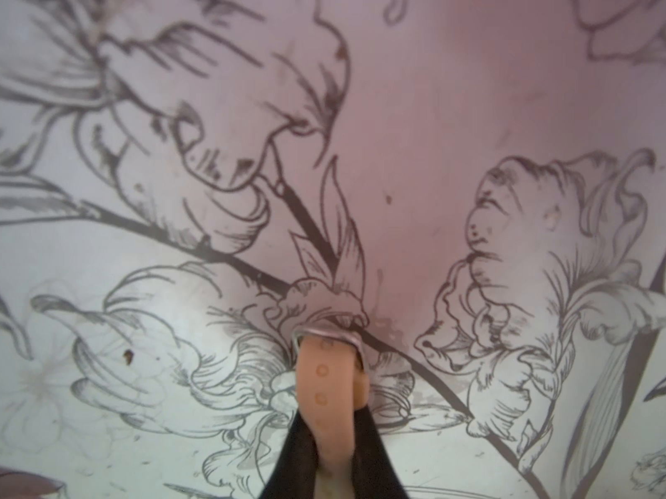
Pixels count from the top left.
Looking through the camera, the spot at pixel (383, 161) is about 6 cm away.
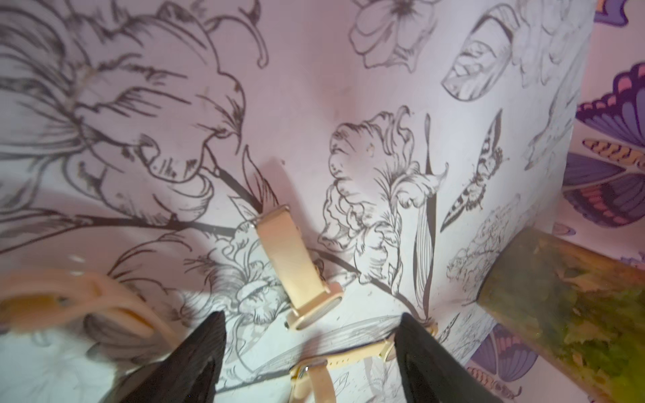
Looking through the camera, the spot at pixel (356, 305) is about 17 cm away.
